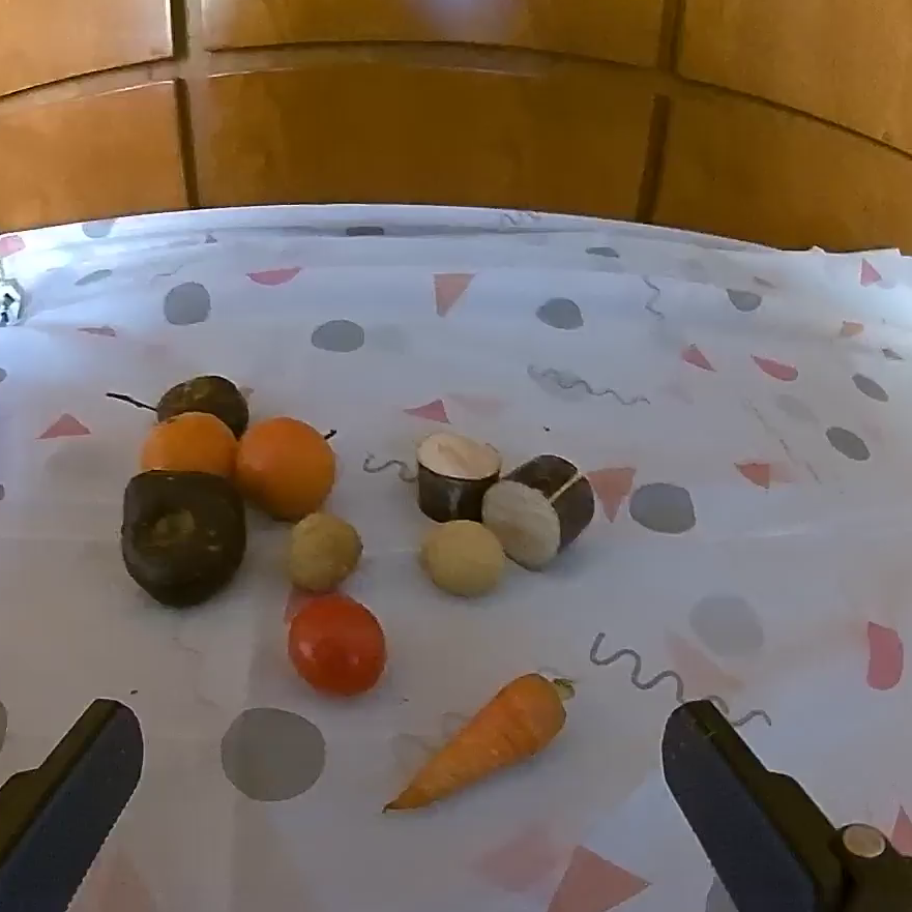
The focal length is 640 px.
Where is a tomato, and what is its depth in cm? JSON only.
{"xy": [337, 644], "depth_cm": 18.3}
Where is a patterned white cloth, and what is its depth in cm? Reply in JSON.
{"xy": [820, 541], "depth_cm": 24.7}
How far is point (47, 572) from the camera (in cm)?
21.8
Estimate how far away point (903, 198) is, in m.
0.45
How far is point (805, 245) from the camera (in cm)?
49.5
